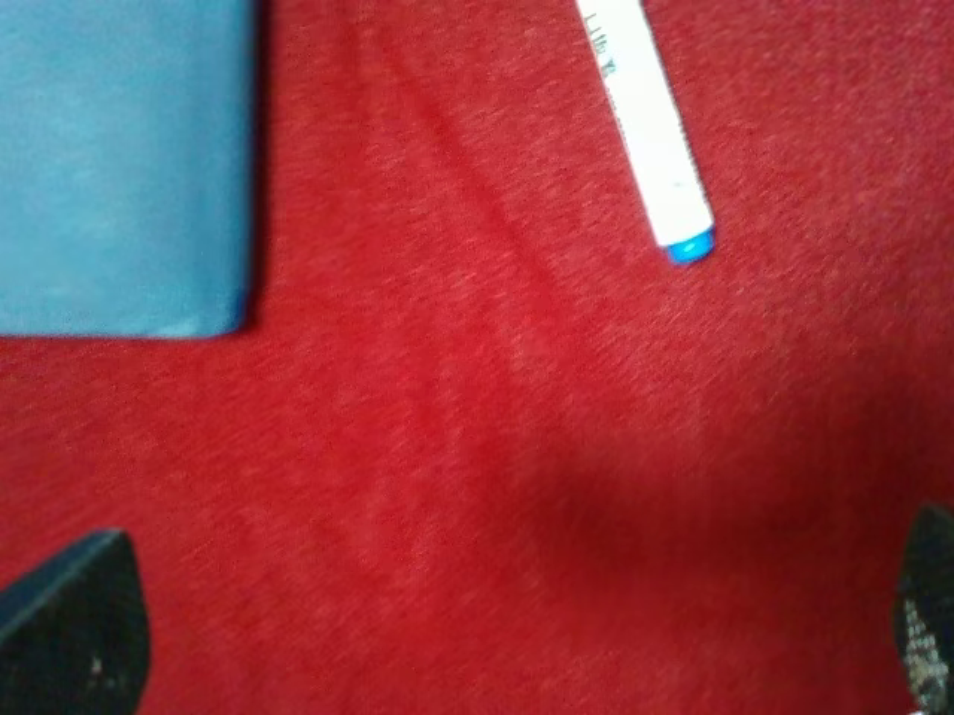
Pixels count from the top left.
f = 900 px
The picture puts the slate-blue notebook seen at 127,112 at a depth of 9.4 in.
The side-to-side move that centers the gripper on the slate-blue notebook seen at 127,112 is 3.8 in left.
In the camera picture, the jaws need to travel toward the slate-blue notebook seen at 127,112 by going up.
